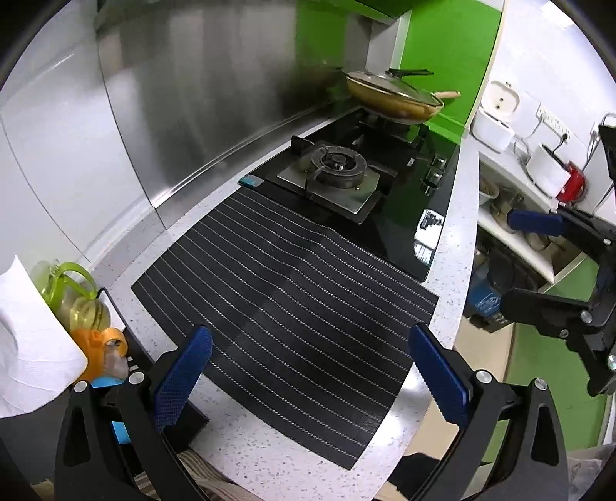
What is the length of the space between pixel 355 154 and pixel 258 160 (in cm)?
23.0

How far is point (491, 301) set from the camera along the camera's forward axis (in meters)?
0.966

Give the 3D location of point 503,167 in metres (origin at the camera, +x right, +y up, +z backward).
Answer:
(0.853, 0.413, -0.722)

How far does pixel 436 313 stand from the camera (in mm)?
342

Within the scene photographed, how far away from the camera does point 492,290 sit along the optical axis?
0.921 meters

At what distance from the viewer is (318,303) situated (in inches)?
13.41

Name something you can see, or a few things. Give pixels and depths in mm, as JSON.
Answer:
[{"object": "black striped mat", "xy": [293, 293], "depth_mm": 346}, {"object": "small teal packet", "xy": [250, 180], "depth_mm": 475}]

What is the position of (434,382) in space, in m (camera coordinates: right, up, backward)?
(0.050, -0.049, -0.077)

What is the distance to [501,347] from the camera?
41.83 inches

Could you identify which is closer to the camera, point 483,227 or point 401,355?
point 401,355

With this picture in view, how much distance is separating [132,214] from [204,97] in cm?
24.5

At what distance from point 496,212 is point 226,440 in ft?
4.922

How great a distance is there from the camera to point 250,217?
425 mm

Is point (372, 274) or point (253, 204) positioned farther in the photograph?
point (253, 204)

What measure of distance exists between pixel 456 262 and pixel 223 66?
22.90 inches

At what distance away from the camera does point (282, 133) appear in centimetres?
55.5

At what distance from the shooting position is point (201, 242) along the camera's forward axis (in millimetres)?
386

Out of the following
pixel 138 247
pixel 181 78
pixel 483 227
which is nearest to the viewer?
pixel 181 78
